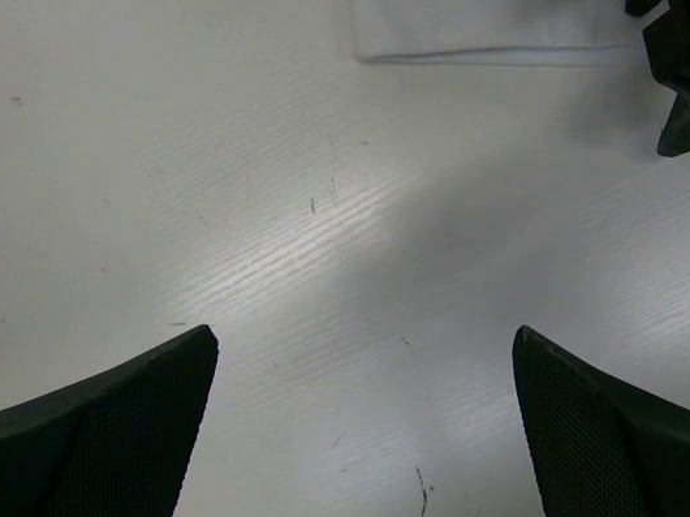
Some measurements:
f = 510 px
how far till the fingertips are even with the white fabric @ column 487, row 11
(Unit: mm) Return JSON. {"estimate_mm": 225}
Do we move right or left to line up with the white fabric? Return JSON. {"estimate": "right"}
